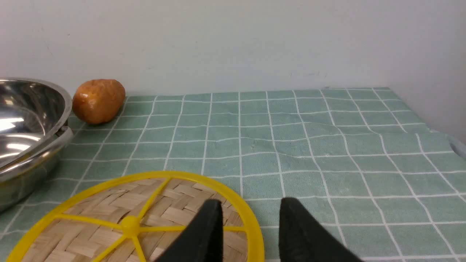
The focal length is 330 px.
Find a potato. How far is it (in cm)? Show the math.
Pixel: (99, 95)
Edges: (99, 79), (99, 123)
Span in pixels = 123 - 79 = 44 px
True span ~ 6.7 cm
Distance = focal length * true span / span in pixels = 330 * 6.7 / 44 = 50.2 cm
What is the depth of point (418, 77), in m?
0.57
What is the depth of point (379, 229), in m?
0.32
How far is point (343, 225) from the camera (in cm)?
32.3
